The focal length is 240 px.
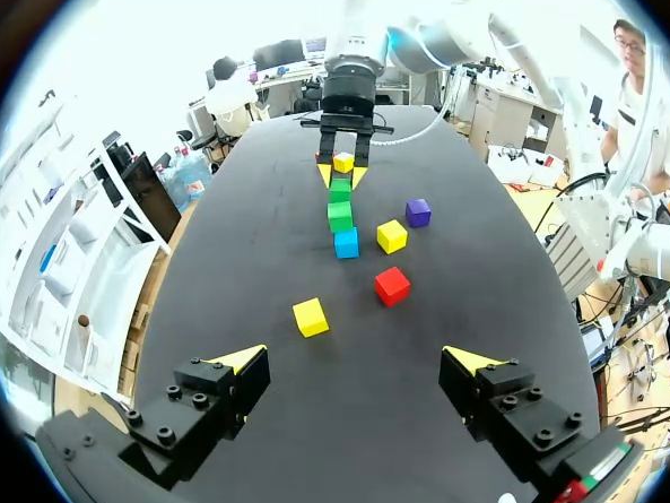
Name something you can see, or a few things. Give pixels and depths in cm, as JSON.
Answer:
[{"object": "yellow cube", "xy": [310, 318], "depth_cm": 25.0}, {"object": "red cube", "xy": [392, 286], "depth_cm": 26.2}]

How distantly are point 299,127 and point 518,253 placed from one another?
69.0 cm

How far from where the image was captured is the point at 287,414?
20.9 centimetres

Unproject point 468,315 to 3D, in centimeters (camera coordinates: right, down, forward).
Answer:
(16.4, 7.9, 25.3)

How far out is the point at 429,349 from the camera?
236 mm

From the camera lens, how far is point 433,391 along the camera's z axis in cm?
20.5

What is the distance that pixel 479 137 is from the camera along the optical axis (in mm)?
1720

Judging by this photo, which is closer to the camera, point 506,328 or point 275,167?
point 506,328

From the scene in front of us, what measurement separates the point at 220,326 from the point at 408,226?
0.312 m

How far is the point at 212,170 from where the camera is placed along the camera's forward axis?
2162mm

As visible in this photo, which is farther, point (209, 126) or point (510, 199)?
point (209, 126)

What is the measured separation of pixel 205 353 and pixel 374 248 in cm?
27.9

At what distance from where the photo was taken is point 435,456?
0.157 meters

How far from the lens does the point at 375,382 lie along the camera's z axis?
22.2cm

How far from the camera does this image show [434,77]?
6.982 ft

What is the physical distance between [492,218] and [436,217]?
0.357 feet

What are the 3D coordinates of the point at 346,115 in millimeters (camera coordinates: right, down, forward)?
(13, -194, 301)

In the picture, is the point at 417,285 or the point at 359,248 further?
the point at 359,248
